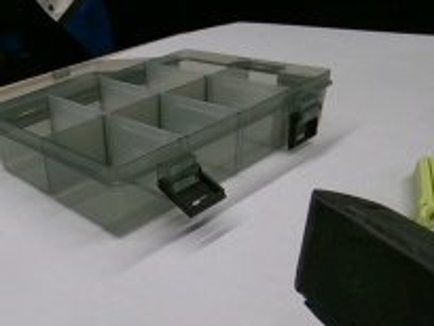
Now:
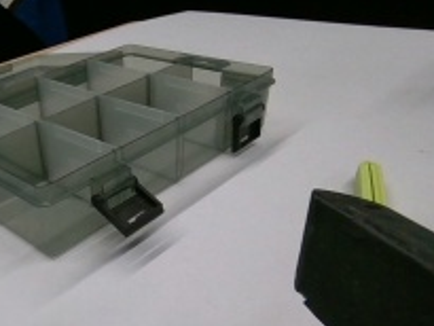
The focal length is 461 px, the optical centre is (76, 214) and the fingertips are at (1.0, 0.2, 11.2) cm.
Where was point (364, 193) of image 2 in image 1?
[423, 187]
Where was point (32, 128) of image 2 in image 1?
[99, 121]
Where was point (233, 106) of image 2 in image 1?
[291, 104]
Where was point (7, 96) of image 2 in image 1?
[71, 94]
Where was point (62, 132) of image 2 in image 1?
[128, 124]
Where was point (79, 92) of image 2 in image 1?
[141, 90]
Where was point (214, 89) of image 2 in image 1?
[272, 89]
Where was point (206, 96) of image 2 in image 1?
[264, 94]
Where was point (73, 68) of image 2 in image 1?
[128, 72]
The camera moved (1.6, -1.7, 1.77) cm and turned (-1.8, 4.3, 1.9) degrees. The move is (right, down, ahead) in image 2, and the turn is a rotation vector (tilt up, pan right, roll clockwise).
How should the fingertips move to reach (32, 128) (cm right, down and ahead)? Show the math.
Same point in image 1: (99, 121)
Lens distortion: small
With the camera's turn undone = (99, 121) rotated by (1.8, -4.3, -1.9) degrees = (61, 106)
Parallax in x = 61 − 32 = 29 px
Pixels from centre = 61 − 76 = -15 px
Depth = (focal length × move right − pixels from centre × move ahead) ÷ parallax = (461 × 1.6 − (-15) × 1.77) ÷ 29 = (737.6 − (-26.55)) ÷ 29 = 764.15 ÷ 29 = 26.3 cm
Right of the camera = (x − centre x) × depth ÷ focal length = (32 − 76) × 26.3 ÷ 461 = -2.5 cm
Down from the camera = (y − centre y) × depth ÷ focal length = (128 − 214) × 26.3 ÷ 461 = -4.9 cm
Offset = (right, down, depth) − fingertips = (-2.5, -4.9, 26.3) − (1.0, 0.2, 11.2) = (-3.5, -5.1, 15.1) cm
Is that point where the fingertips would close? no
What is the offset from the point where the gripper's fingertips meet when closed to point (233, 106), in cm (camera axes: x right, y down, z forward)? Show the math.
Same point in image 1: (291, 104)
Lens distortion: small
With the camera's turn undone = (291, 104) rotated by (1.8, -4.3, -1.9) degrees = (248, 86)
Parallax in y = 86 − 106 = -20 px
Pixels from centre = 86 − 214 = -128 px
Depth = (focal length × move down − pixels from centre × move ahead) ÷ parallax = (461 × (-1.7) − (-128) × 1.77) ÷ (-20) = (-783.7 − (-226.56)) ÷ (-20) = -557.14 ÷ (-20) = 27.9 cm
Right of the camera = (x − centre x) × depth ÷ focal length = (233 − 76) × 27.9 ÷ 461 = 9.5 cm
Down from the camera = (y − centre y) × depth ÷ focal length = (106 − 214) × 27.9 ÷ 461 = -6.5 cm
Offset = (right, down, depth) − fingertips = (9.5, -6.5, 27.9) − (1.0, 0.2, 11.2) = (8.5, -6.7, 16.7) cm
Is that point where the fingertips would close? no
